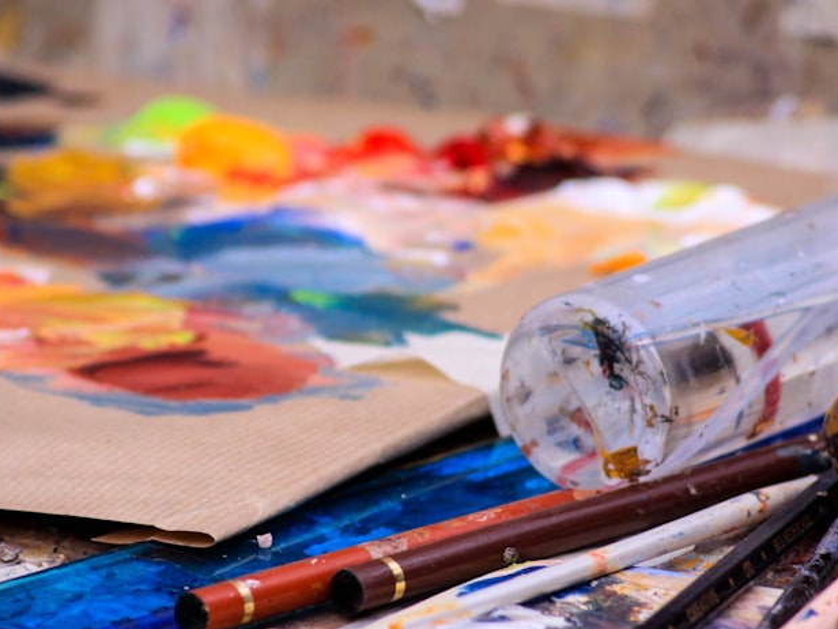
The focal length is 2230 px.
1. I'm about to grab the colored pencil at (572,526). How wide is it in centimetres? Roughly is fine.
1 cm.
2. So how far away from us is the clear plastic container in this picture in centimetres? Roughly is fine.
48 cm.
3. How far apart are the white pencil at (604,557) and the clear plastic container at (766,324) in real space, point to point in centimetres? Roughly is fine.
7 cm.
